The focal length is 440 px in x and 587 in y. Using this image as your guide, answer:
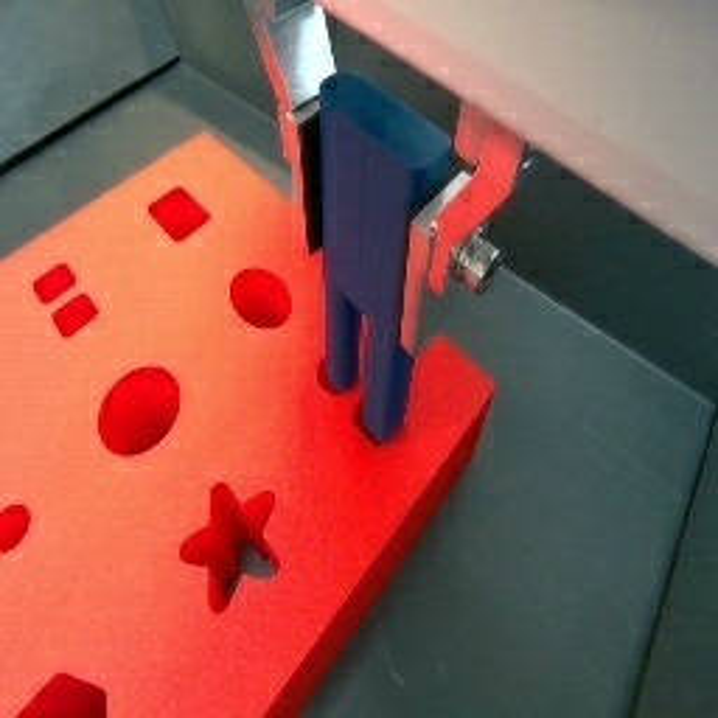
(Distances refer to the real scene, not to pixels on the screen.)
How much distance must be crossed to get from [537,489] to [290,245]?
0.535 feet

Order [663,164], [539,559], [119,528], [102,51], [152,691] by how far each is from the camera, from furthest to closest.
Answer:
[102,51], [539,559], [119,528], [152,691], [663,164]

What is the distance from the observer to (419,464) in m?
0.180

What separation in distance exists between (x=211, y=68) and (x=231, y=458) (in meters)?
0.342

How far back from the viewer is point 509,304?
285mm

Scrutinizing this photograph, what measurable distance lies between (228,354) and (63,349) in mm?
81

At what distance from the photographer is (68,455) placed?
0.599ft

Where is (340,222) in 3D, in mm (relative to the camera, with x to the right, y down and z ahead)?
(-3, -32, 139)

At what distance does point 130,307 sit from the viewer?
8.68 inches

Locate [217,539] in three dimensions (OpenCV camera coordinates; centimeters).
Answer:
(-5.3, 5.4, 17.2)

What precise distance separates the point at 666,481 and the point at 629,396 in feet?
0.131

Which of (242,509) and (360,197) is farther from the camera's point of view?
(242,509)

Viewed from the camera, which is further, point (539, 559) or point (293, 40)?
point (539, 559)

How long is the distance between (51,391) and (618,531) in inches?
10.83

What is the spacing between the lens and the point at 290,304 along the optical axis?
0.732 ft

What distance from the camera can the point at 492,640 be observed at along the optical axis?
0.638 ft

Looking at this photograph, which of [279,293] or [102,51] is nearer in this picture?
[279,293]

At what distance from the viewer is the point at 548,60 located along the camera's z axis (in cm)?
6.5

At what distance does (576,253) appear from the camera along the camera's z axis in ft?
0.867

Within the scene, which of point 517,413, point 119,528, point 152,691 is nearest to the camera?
point 152,691

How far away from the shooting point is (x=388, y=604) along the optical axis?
0.663 feet

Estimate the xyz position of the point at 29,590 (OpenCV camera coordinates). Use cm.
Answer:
(-11.7, 6.3, 15.8)

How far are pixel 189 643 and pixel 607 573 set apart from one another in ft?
0.613
